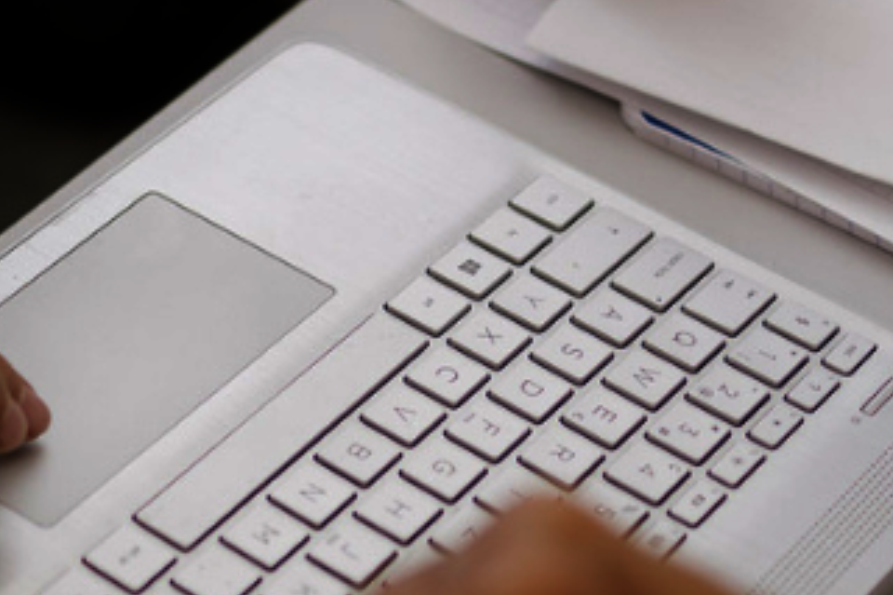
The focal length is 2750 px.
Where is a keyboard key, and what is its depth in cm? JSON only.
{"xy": [280, 431], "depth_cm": 70.6}
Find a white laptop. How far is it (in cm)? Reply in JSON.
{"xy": [372, 414], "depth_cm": 70.7}
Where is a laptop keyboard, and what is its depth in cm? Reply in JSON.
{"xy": [461, 439], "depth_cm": 70.0}
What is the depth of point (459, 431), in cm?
70.2
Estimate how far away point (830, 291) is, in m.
0.750
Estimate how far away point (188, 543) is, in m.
0.680
